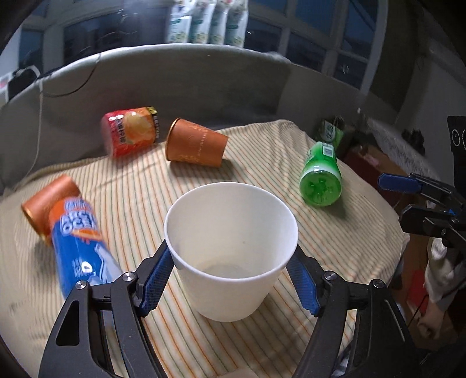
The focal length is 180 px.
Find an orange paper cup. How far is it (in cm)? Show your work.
Location: (193, 143)
Edge pixels: (190, 162), (201, 125)
Apparent size = sqrt((201 - 190)^2 + (162 - 125)^2) = 39 px
True size ≈ 5.7 cm
Depth = focal length * true size / apparent size = 180 * 5.7 / 39 = 26.3 cm
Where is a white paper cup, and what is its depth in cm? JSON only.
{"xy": [232, 235], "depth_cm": 14.2}
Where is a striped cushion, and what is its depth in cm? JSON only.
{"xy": [356, 242], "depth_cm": 21.1}
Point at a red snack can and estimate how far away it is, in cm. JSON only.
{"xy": [128, 130], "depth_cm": 24.9}
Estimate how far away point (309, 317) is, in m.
0.14
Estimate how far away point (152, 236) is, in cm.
18.9
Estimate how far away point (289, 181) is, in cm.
28.7
